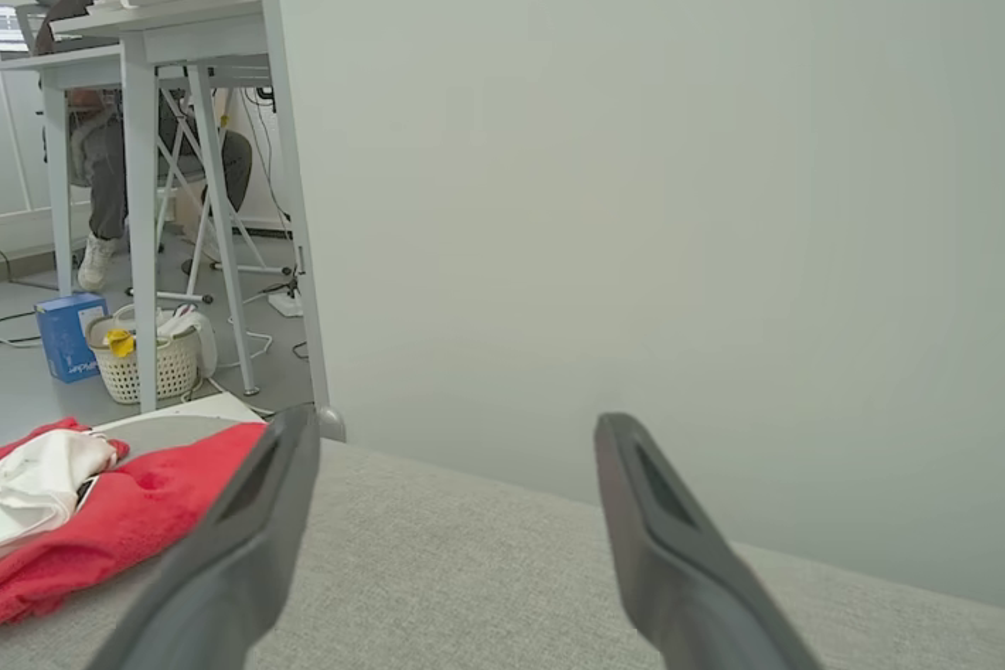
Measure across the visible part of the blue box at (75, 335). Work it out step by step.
Real size ~ 18.4 cm
Edges: (66, 297), (86, 376)
Size in the image = sqrt((86 - 66)**2 + (376 - 297)**2) = 81 px
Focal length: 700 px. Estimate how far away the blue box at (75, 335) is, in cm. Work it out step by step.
Distance = focal length * real size / size in the image = 700 * 18.4 / 81 = 159.0 cm
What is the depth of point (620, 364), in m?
0.591
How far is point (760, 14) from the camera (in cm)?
44.8
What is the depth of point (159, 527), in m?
0.359
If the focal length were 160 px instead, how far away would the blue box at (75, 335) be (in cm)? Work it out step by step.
Distance = focal length * real size / size in the image = 160 * 18.4 / 81 = 36.3 cm
